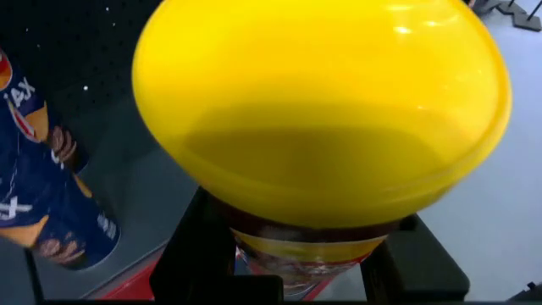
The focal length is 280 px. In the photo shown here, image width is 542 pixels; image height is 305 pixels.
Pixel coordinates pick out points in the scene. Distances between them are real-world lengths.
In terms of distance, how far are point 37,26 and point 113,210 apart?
25.8 cm

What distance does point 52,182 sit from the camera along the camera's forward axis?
7.95 inches

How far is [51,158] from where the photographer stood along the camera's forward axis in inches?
7.97

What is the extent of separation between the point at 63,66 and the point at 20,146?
0.275 metres

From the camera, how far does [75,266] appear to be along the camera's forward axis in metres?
0.261

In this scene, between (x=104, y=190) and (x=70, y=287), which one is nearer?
(x=70, y=287)

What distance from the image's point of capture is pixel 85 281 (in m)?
0.268

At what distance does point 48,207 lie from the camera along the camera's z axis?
203 mm

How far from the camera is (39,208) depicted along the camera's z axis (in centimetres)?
19.6

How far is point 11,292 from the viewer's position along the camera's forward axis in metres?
0.266

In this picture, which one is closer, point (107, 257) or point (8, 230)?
point (8, 230)

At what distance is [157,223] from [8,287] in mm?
149

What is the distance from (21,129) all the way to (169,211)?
167 millimetres

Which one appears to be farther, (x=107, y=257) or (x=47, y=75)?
(x=47, y=75)

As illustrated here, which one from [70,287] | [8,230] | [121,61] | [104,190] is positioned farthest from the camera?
[121,61]

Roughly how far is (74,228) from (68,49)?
0.923 feet

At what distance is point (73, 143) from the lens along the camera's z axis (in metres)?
0.336

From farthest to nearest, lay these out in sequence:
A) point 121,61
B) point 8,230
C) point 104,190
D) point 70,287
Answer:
point 121,61, point 104,190, point 70,287, point 8,230

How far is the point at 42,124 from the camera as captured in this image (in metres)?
0.292

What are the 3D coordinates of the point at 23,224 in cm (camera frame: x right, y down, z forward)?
(-18.2, 4.6, 19.5)

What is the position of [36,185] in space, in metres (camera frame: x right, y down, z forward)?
(-0.167, 0.018, 0.189)

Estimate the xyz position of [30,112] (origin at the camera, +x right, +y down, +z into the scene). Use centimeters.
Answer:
(-25.3, -5.1, 27.9)

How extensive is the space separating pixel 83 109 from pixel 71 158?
0.132m
